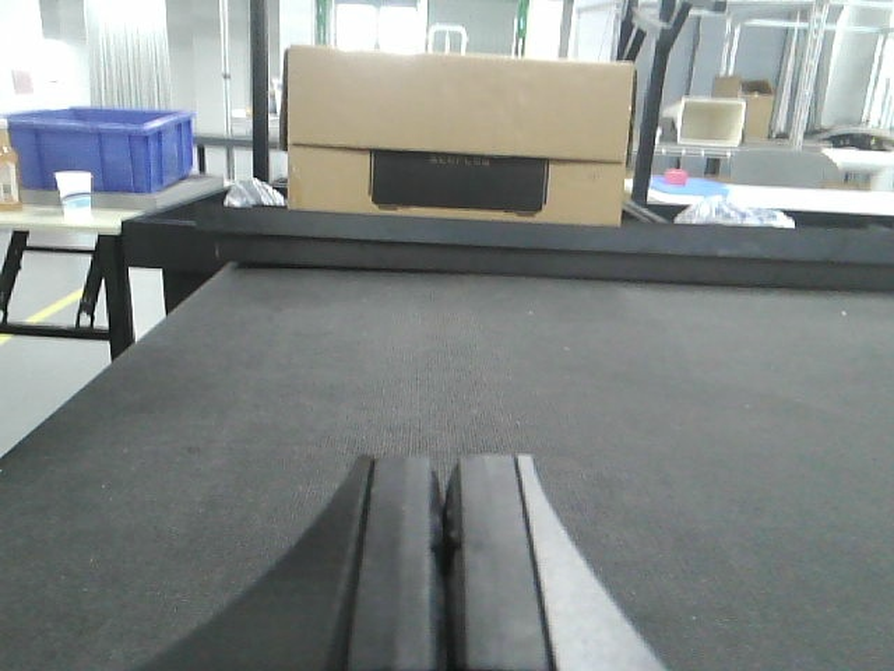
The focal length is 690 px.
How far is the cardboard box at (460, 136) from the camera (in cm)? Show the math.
True span ≈ 46.0 cm
Edge pixels: (287, 127), (627, 145)
Span in pixels = √((627 − 287)² + (145 − 127)²) = 340 px
Distance from the camera = focal length × true span ÷ span in pixels = 690 × 46.0 ÷ 340 = 93.4 cm
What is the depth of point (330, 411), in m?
0.520
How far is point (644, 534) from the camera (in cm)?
38.7
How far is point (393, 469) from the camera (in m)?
0.102
